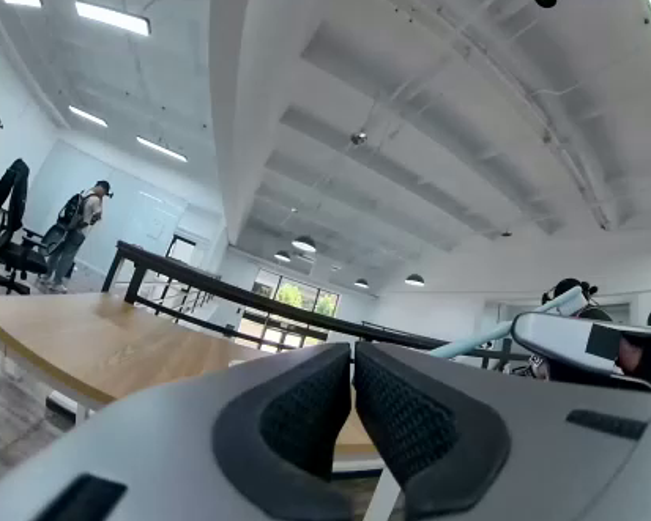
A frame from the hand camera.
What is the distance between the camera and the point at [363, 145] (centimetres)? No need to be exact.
400 centimetres
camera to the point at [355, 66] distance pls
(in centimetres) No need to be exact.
246 centimetres
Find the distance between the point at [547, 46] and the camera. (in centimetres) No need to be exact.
113 centimetres
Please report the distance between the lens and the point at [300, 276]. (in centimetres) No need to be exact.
790 centimetres
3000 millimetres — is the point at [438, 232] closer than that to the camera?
No
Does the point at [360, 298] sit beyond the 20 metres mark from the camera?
No
